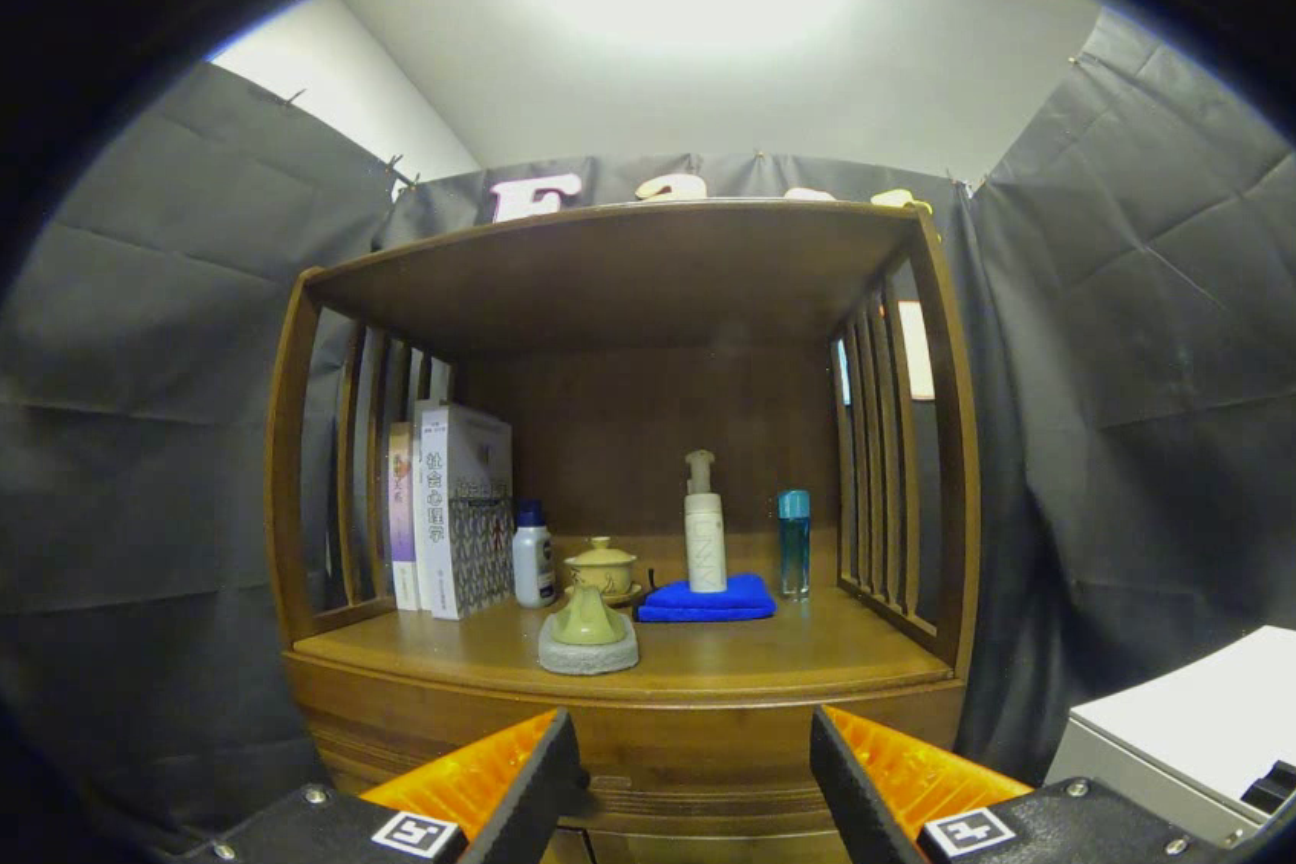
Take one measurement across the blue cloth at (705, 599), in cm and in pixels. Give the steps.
Actual span ≈ 14.2 cm
Opposite edges: (642, 604), (769, 595)
Span in pixels = √((769 − 642)² + (604 − 595)²) = 127 px
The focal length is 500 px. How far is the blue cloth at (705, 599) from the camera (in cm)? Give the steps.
Distance from the camera = focal length × actual span / span in pixels = 500 × 14.2 / 127 = 55.9 cm
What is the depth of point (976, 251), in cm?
108.6
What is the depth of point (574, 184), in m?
1.175
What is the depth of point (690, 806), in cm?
28.9
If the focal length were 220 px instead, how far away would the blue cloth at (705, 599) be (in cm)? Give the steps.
Distance from the camera = focal length × actual span / span in pixels = 220 × 14.2 / 127 = 24.6 cm
